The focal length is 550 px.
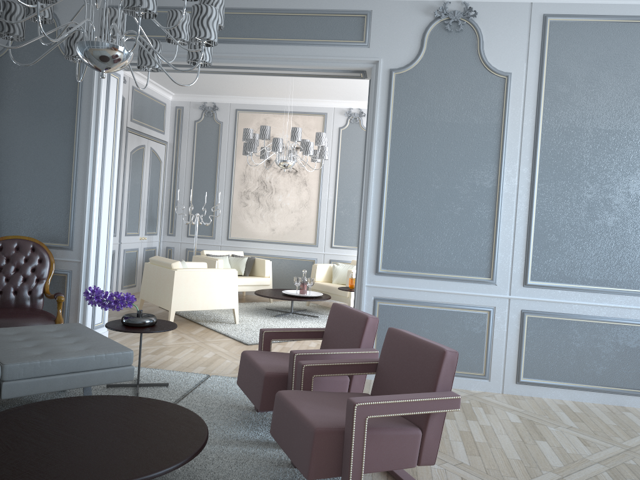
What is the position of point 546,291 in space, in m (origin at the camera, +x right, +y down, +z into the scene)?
(1.53, 0.41, 3.74)

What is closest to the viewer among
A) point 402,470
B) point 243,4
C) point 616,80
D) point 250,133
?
point 402,470

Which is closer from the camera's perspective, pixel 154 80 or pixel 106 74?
pixel 106 74

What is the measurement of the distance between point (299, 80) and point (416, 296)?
3.66m

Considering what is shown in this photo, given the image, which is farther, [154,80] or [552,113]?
[154,80]

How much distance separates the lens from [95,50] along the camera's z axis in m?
2.25

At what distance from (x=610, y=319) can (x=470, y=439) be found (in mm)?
1469

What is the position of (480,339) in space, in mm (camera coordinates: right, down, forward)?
(1103, 750, 3800)

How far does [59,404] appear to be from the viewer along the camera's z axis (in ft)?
7.64

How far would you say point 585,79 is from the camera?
3.70 metres

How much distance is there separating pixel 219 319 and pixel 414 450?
3.89 m

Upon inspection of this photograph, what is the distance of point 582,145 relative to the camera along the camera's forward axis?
371 cm

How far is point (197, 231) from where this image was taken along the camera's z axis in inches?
288

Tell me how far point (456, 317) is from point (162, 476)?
227cm

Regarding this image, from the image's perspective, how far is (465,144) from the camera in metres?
3.81

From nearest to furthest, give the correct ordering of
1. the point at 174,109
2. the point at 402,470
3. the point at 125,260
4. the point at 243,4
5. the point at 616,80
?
the point at 402,470, the point at 616,80, the point at 243,4, the point at 125,260, the point at 174,109

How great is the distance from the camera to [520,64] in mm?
3757

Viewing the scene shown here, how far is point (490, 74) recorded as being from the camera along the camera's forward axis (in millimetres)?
3783

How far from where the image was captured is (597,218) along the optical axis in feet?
12.1

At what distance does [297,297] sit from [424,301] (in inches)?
95.9

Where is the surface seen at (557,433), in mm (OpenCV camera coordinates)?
(1319, 1129, 3081)

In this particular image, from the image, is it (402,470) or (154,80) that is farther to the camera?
(154,80)

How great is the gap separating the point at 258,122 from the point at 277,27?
3.79 m
